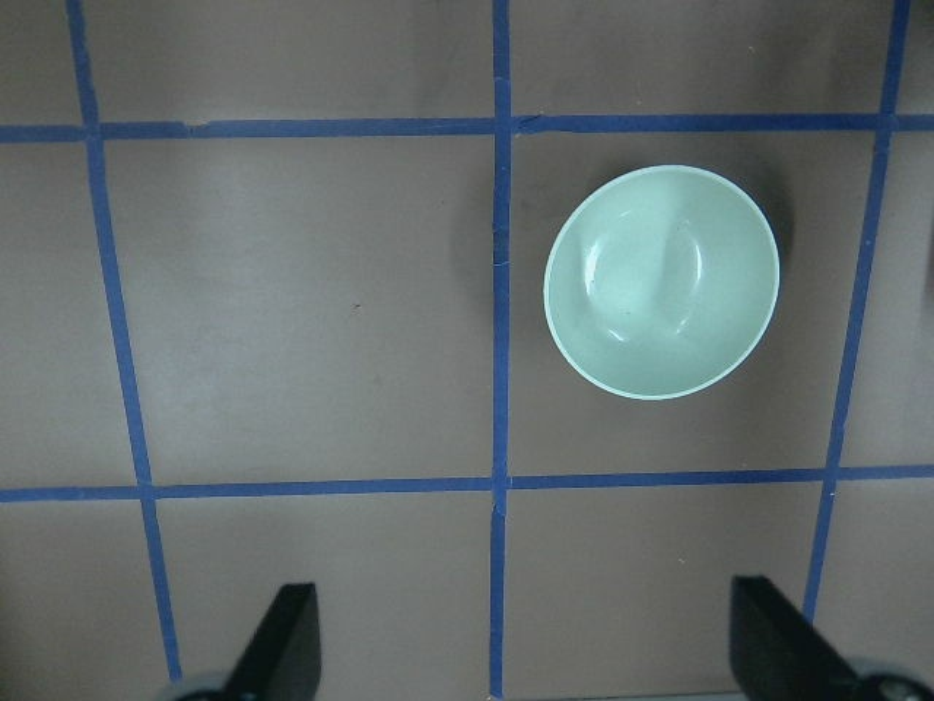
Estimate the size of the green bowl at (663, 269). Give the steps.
Physical size: about 13.3 cm
Opposite edges: (545, 282), (778, 282)
Size in the image = 778 - 545 = 233 px
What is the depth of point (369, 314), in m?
0.442
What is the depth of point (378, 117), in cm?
40.7
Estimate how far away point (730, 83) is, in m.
0.409
